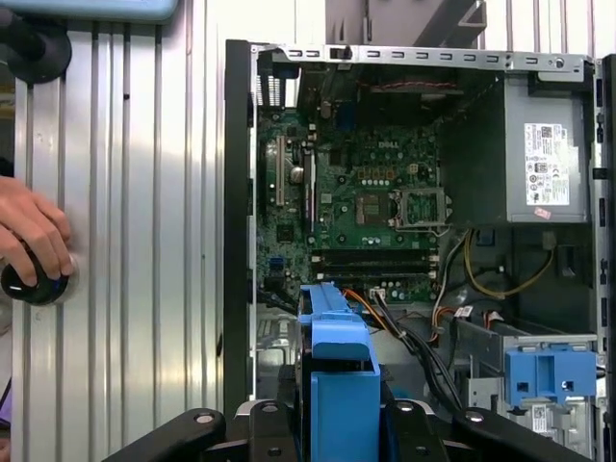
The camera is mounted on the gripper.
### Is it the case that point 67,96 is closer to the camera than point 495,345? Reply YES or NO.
NO.

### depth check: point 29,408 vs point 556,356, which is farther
point 29,408

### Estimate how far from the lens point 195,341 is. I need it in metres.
0.487

